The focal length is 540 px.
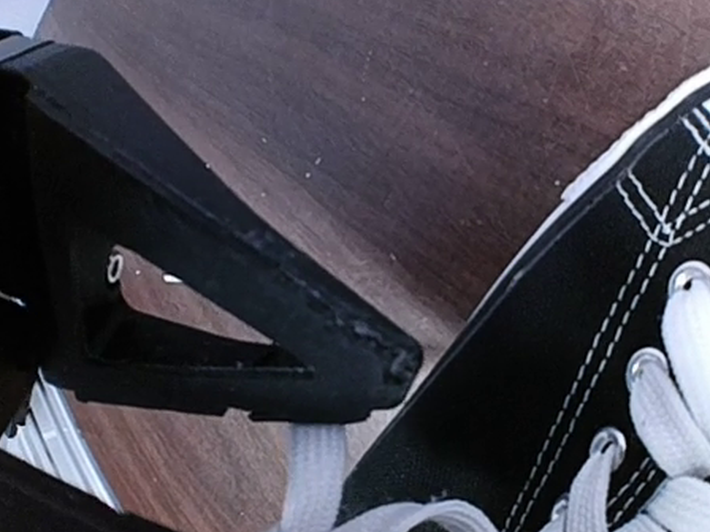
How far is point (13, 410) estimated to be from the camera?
0.300ft

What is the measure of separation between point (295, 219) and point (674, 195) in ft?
0.399

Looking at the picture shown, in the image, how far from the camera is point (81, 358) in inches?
3.80

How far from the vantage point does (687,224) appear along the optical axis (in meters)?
0.078

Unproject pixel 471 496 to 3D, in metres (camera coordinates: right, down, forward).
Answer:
(0.024, 0.050, 0.107)

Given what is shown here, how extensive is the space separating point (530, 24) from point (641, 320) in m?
0.093

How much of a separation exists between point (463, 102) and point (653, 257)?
0.079 meters

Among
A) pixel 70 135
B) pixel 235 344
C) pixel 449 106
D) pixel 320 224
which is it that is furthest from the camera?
pixel 320 224

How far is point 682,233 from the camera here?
0.079 m

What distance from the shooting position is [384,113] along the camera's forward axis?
160mm

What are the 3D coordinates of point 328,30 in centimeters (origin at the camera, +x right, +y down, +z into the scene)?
(-1.1, -8.3, 17.8)

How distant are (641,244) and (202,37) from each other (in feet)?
0.685

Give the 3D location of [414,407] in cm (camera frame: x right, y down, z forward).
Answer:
(1.3, 3.1, 11.6)

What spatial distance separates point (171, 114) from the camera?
0.229 metres

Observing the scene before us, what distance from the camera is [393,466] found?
0.119m

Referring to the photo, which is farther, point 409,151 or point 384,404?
point 409,151

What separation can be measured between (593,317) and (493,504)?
46 mm

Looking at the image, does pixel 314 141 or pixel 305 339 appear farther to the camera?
pixel 314 141

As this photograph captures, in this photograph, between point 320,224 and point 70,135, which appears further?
point 320,224

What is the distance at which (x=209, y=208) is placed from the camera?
2.93 inches

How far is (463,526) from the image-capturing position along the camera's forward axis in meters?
0.081

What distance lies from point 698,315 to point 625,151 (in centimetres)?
3.8

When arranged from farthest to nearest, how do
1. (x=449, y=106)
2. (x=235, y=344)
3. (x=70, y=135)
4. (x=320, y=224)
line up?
(x=320, y=224)
(x=449, y=106)
(x=235, y=344)
(x=70, y=135)
